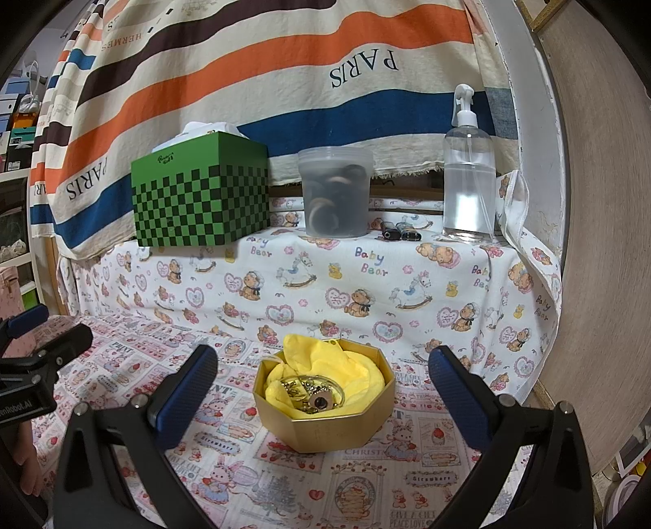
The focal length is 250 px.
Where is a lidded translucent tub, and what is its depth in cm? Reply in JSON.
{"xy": [336, 191], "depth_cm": 26.4}
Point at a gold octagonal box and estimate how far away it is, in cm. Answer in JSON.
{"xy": [326, 427], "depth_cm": 14.8}
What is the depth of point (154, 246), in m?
0.316
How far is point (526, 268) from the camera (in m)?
0.215
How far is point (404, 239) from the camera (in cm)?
26.6
